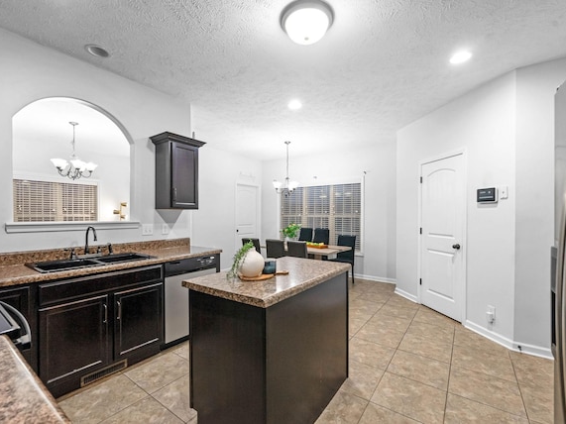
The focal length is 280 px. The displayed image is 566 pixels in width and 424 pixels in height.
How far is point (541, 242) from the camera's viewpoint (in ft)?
8.52

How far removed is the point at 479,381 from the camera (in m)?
2.19

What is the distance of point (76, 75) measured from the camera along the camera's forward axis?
98.4 inches

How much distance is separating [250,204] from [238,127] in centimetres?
261

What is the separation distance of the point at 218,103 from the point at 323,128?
1788mm

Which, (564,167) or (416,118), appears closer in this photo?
(564,167)

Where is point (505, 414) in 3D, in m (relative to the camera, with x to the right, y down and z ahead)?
(1.46, 1.33, 1.84)

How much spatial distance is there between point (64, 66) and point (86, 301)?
2.04 metres

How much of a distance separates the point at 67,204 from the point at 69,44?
175 inches

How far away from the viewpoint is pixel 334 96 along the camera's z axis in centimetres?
332

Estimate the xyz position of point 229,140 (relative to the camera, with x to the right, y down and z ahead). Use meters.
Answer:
(-1.02, -1.36, 5.23)

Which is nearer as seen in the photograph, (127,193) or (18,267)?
(18,267)

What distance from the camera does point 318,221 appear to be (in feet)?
20.5

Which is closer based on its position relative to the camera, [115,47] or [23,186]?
[115,47]

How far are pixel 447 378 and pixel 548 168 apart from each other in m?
2.08

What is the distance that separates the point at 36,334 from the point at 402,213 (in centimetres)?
446

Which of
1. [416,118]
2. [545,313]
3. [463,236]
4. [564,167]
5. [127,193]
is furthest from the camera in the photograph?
[127,193]

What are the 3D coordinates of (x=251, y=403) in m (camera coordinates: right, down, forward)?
(-0.16, 0.97, 1.40)

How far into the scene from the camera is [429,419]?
179 cm

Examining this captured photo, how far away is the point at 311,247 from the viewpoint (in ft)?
15.6

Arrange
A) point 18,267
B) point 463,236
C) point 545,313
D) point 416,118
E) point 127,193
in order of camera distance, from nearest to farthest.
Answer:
point 18,267, point 545,313, point 463,236, point 416,118, point 127,193

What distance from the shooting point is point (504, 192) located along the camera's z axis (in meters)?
2.81

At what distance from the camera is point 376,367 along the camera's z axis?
2402 mm
